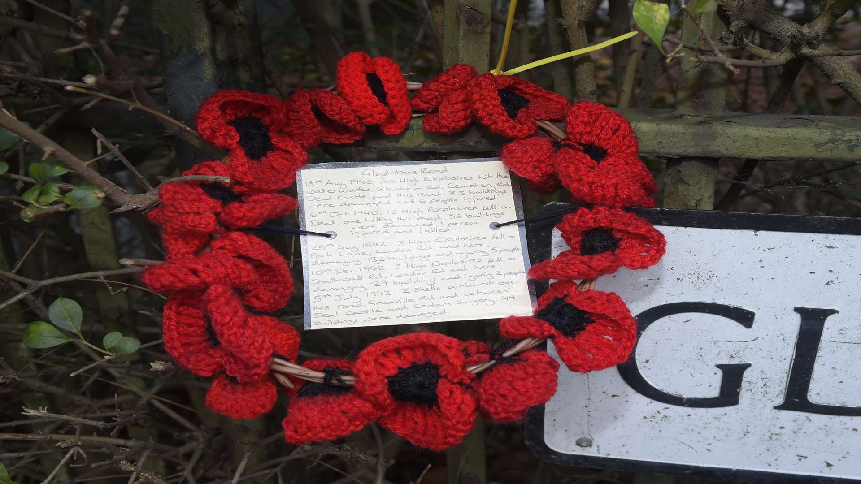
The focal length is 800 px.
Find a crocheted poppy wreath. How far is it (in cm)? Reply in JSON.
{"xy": [409, 363], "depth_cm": 58.0}
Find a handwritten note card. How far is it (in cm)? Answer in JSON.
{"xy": [411, 244], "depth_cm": 63.6}
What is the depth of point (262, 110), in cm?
62.2
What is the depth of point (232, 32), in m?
0.674
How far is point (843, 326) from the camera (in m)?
0.650
